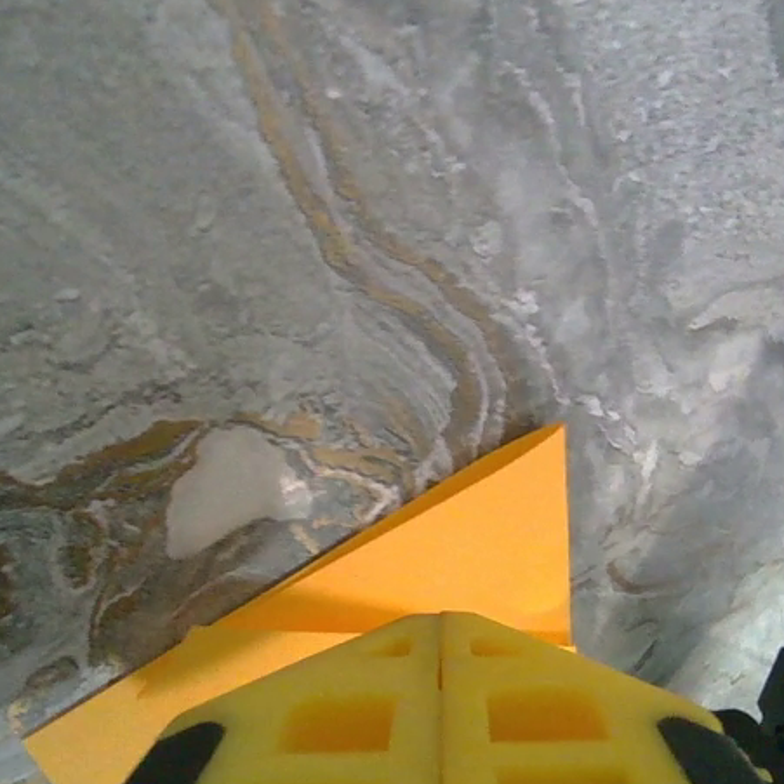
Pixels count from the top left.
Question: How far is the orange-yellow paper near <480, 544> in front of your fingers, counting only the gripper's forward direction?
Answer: Approximately 0.033 m

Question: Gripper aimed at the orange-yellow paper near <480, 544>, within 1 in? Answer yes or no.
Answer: Yes

